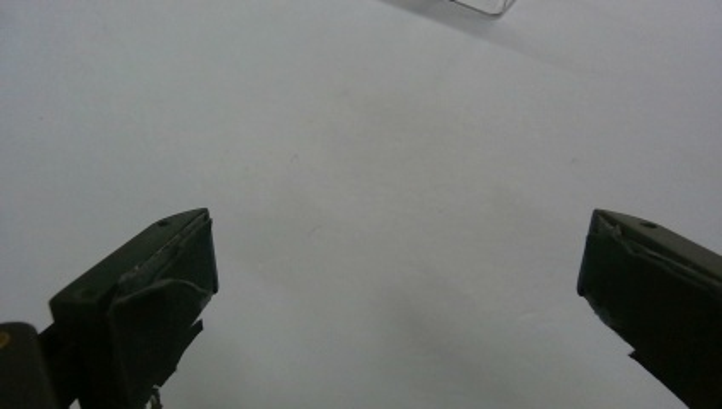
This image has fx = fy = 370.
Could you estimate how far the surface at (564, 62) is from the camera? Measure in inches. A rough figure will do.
About 9 in from the camera.
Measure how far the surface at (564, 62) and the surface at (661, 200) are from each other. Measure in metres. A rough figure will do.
~0.09 m
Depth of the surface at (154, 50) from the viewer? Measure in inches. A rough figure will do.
10 in or so.
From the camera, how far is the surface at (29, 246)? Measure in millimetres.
Looks like 182 mm.
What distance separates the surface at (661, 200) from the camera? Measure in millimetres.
I'd estimate 174 mm.
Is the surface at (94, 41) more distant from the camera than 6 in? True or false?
true
